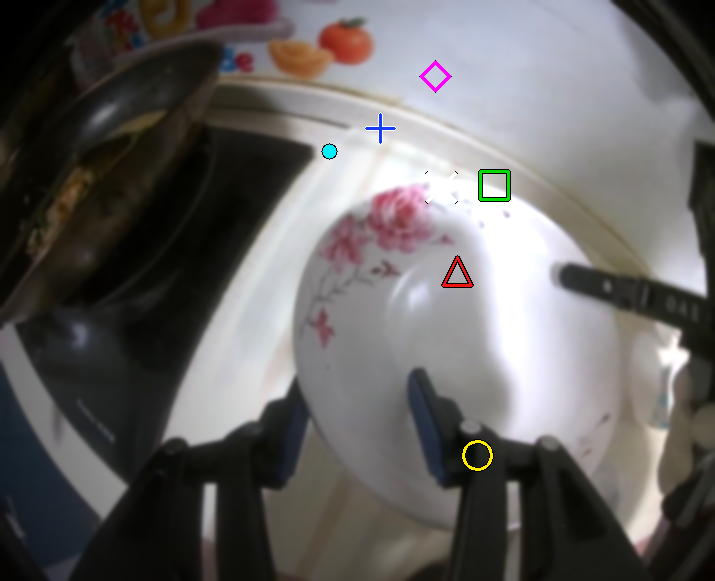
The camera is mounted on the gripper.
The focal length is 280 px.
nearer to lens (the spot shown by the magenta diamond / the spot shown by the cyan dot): the spot shown by the magenta diamond
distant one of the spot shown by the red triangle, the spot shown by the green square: the spot shown by the green square
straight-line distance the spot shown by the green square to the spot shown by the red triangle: 243mm
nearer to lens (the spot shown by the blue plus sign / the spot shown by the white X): the spot shown by the white X
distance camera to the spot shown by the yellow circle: 66mm
